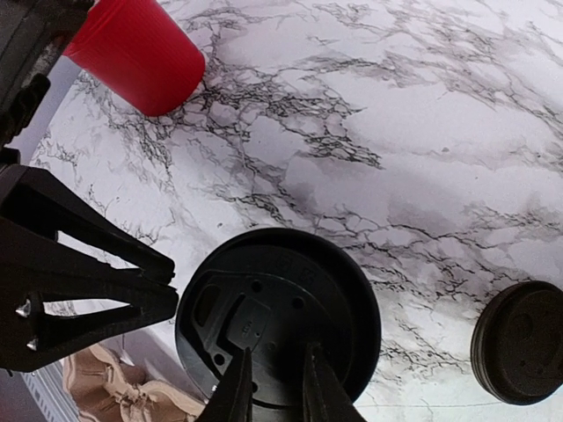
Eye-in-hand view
Q: where's the black lid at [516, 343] relative to the fingertips? xyz in metres, axes x right, y down, z forward
A: [0.154, 0.034, 0.044]
Q: What is the vector from the point where the gripper's fingertips close together to the glossy red cup? Camera axes: x right, y down, z forward. Unit: metres.
A: [-0.135, -0.203, 0.137]
